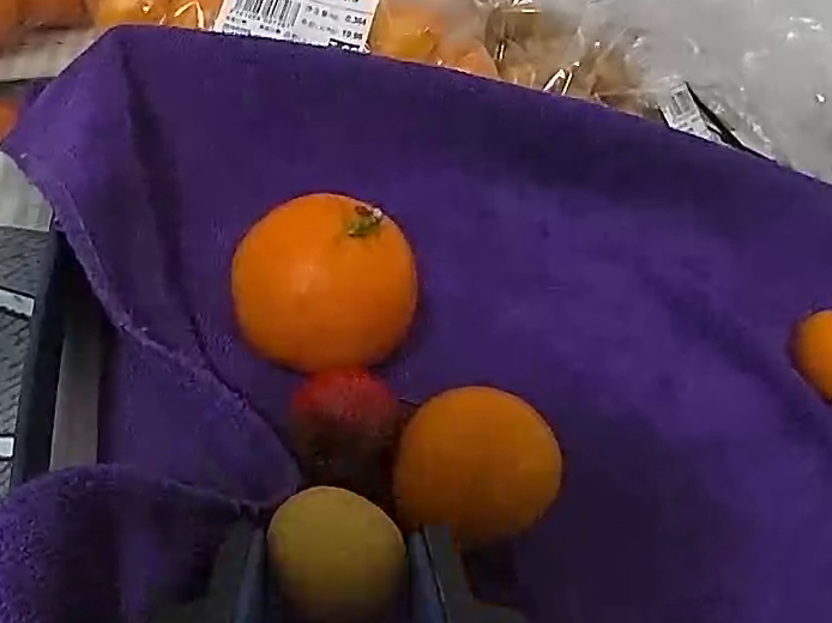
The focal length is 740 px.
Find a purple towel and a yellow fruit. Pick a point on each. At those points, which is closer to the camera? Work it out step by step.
Purple towel: pixel (586, 272), depth ≈ 23.3 cm
Yellow fruit: pixel (333, 555), depth ≈ 11.1 cm
Compare the depths: 11.1 < 23.3
Closer to the camera: yellow fruit
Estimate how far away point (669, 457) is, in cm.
18.8
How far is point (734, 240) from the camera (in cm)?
26.9
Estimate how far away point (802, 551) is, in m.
0.18
